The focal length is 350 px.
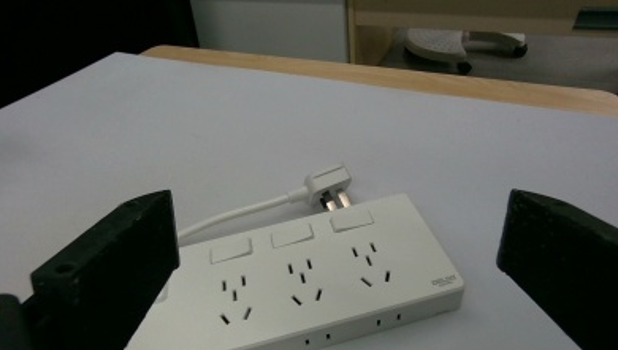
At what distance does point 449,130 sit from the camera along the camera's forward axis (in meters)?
0.357

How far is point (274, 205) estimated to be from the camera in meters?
0.276

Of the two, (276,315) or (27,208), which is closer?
(276,315)

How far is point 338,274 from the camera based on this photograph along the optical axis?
217mm

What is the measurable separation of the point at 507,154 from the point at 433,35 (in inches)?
67.60

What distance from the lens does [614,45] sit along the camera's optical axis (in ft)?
5.844

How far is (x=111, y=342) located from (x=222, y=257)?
0.172 metres

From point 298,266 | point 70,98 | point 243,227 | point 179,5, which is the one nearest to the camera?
point 298,266

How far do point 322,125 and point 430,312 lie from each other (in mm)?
235

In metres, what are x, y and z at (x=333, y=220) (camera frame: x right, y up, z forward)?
(0.017, -0.033, 0.247)

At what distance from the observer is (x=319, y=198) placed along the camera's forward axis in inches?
11.21

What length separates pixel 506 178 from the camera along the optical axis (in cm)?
29.8

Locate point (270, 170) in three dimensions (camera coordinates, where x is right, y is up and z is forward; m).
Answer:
(-0.038, 0.005, 0.340)

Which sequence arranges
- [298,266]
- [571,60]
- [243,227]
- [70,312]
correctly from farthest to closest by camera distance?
1. [571,60]
2. [243,227]
3. [298,266]
4. [70,312]

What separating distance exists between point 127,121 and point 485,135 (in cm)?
43.1

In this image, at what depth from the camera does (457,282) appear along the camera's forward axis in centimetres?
20.5

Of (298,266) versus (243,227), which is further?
(243,227)

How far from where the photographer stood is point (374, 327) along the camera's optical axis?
0.206 meters

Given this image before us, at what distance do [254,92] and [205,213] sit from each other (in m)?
0.222

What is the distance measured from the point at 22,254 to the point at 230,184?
7.33 inches

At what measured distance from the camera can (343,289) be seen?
209mm

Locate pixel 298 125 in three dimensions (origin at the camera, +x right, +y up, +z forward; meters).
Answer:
(-0.012, 0.056, 0.395)

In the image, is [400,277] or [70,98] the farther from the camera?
[70,98]
